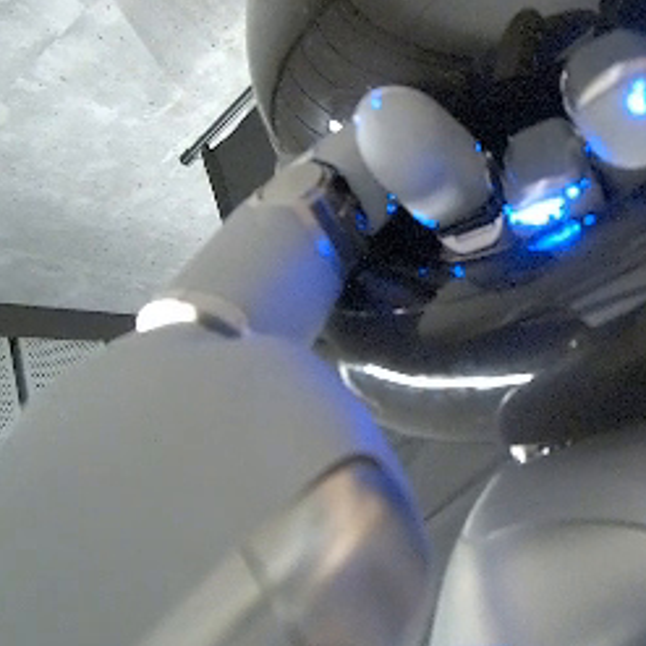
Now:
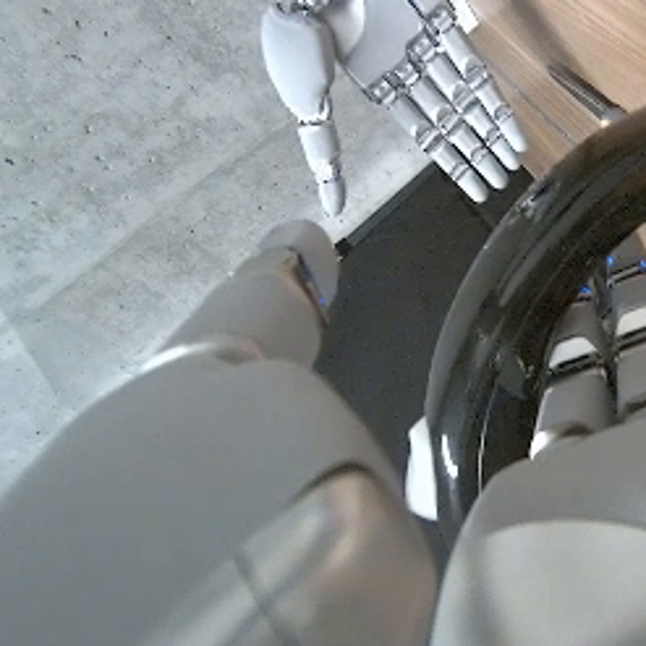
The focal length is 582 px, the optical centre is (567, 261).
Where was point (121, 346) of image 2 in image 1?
[210, 22]
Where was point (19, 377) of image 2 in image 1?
[124, 46]
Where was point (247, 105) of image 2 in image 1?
out of view
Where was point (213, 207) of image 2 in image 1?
out of view
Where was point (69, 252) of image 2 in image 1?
out of view
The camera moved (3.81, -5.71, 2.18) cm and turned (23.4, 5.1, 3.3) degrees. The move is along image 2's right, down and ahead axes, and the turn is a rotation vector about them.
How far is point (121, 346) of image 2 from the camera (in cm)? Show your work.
Same point in image 1: (210, 22)
Lens distortion: small, but non-square pixels can throw off triangulation
Depth: about 99.6 cm
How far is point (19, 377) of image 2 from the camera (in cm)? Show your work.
Same point in image 1: (124, 46)
Lens distortion: small, but non-square pixels can throw off triangulation
Depth: about 92.7 cm
